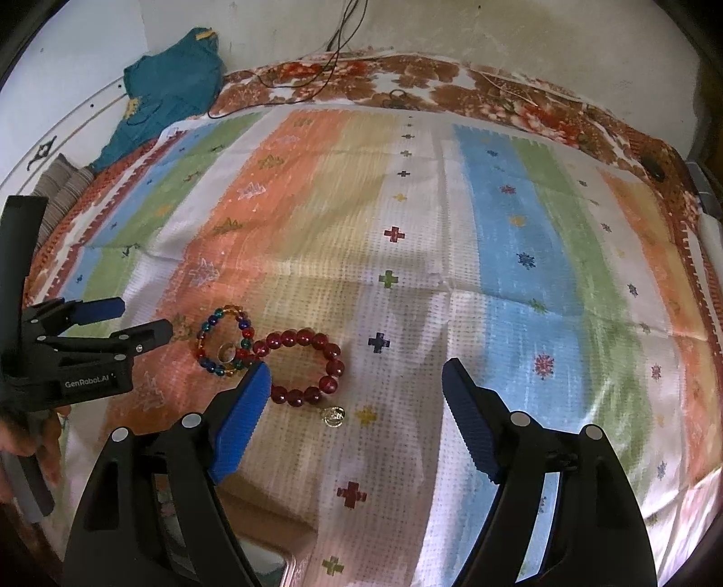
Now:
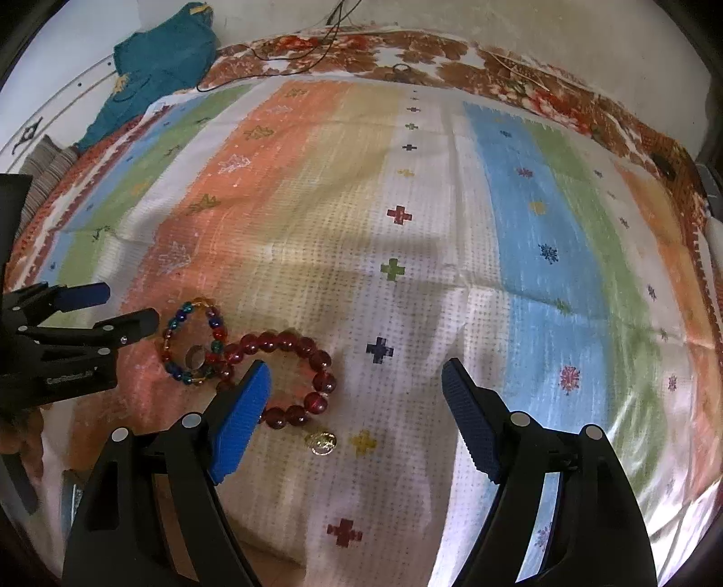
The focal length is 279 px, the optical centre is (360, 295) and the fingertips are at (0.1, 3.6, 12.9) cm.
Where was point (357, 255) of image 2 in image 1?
[359, 269]
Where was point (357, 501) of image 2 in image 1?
[362, 465]
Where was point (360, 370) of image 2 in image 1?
[363, 357]
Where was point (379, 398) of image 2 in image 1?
[379, 380]
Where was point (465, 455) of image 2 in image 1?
[451, 427]
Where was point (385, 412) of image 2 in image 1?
[383, 391]
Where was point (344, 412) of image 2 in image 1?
[351, 391]
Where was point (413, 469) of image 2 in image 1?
[407, 437]
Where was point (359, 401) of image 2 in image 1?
[363, 382]
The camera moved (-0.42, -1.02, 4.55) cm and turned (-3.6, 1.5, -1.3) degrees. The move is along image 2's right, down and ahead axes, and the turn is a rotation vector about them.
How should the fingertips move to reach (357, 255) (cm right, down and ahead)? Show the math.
Match in image 1: (359, 269)
Lens distortion: small
With the camera's turn undone = (359, 269) rotated by (3.6, -1.5, 1.3) degrees = (352, 251)
Shift in x = 352 − 357 = -5 px, too small to triangulate
Depth by eye ≈ 19.7 cm
Right of the camera = (x − centre x) × depth / focal length = (357 − 360) × 19.7 / 279 = -0.2 cm
Down from the camera = (y − centre y) × depth / focal length = (255 − 295) × 19.7 / 279 = -2.8 cm
Offset = (right, down, depth) − fingertips = (-0.2, -2.8, 19.7) − (0.1, 3.6, 12.9) = (-0.3, -6.4, 6.8) cm
Between the fingers? no
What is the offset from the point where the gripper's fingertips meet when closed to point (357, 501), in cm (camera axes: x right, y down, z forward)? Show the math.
Match in image 1: (362, 465)
Lens distortion: too large to triangulate
Depth by eye ≈ 12.3 cm
Right of the camera ≈ -0.2 cm
Down from the camera ≈ 11.4 cm
Offset = (right, down, depth) − fingertips = (-0.2, 11.4, 12.3) − (0.1, 3.6, 12.9) = (-0.3, 7.8, -0.6) cm
Between the fingers? no
